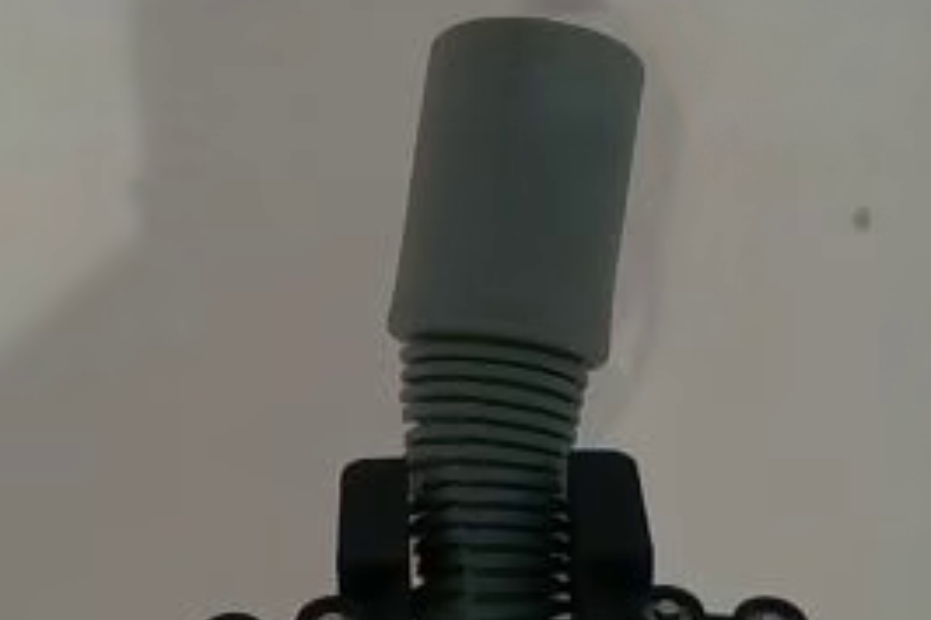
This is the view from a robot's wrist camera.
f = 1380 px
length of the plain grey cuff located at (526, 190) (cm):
4.0
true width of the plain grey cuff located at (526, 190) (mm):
27
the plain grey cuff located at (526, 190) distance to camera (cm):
17.0
